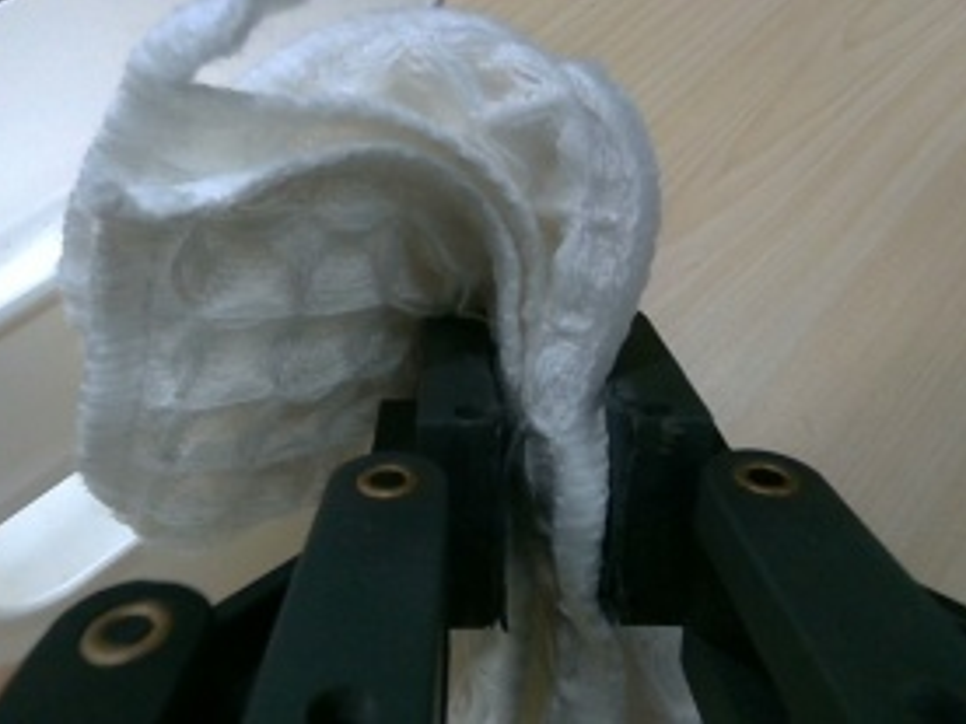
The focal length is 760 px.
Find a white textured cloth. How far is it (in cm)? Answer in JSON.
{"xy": [404, 180], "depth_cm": 8.7}
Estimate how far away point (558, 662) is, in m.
0.087
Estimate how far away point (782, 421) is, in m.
0.226
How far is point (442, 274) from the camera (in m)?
0.096
